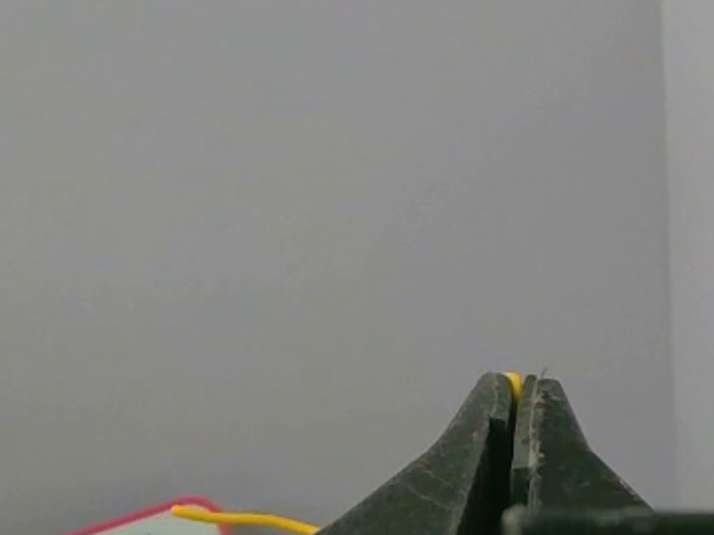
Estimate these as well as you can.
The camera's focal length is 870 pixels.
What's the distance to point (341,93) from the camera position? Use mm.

642 millimeters

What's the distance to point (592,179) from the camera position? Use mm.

679 millimeters

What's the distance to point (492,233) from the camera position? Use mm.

685 millimeters

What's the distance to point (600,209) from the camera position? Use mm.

687 millimeters

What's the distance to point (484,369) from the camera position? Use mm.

718 millimeters

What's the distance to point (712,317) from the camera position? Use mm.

630 millimeters

